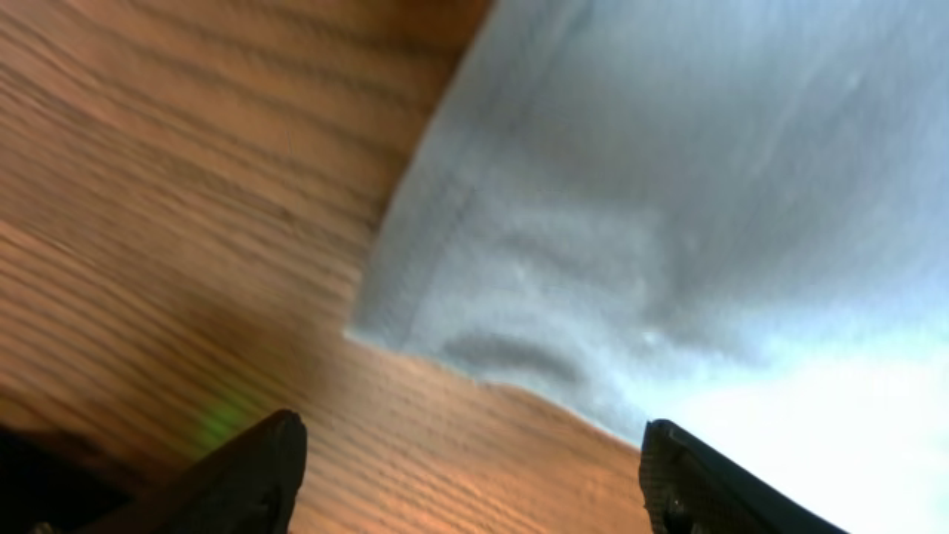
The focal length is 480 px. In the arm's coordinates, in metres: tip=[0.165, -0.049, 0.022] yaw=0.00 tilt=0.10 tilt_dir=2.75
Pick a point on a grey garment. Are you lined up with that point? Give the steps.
Grey garment: at (660, 254)
Going straight down, the gripper lands at: (485, 345)
Offset right in the picture ≈ 0.040 m
Offset up in the picture ≈ 0.028 m
Picture right, in the arm's axes = (cos(yaw), sin(yaw)) = (cos(0.00), sin(0.00)) = (1.000, 0.000)
Picture up, in the arm's axes = (-sin(yaw), cos(yaw)) = (0.000, 1.000)
Move = offset right * picture right + offset up * picture up = 0.040 * (1.000, 0.000) + 0.028 * (0.000, 1.000) = (0.040, 0.028) m
Goal = tip + move = (0.165, -0.049) + (0.040, 0.028) = (0.205, -0.021) m
Distance to move = sqrt(0.040^2 + 0.028^2) = 0.049 m
Lined up (within 0.02 m)? 0.049 >= 0.02, so no
